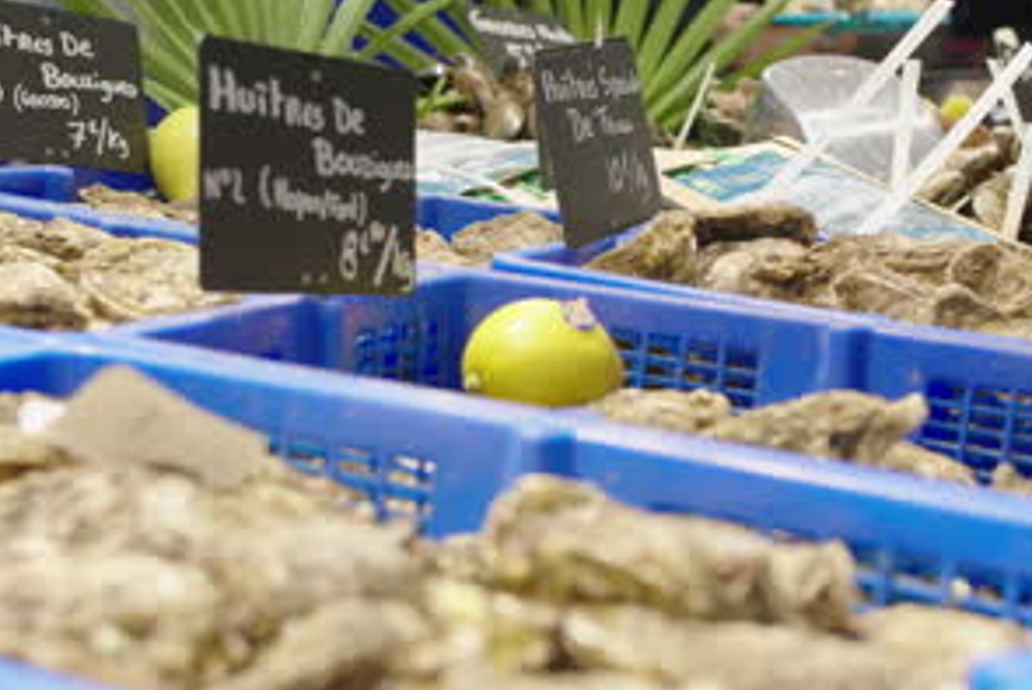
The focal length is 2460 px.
In the depth comparison of the sign stake at x=953, y=141 and the green lemon at x=543, y=355, the closer one is the green lemon.
Between the surface at x=529, y=446 and the blue plastic crate at x=834, y=355, the one that lies farther from the camera is the blue plastic crate at x=834, y=355.
The distance from the camera to the surface at x=365, y=401 is 94.0 cm.
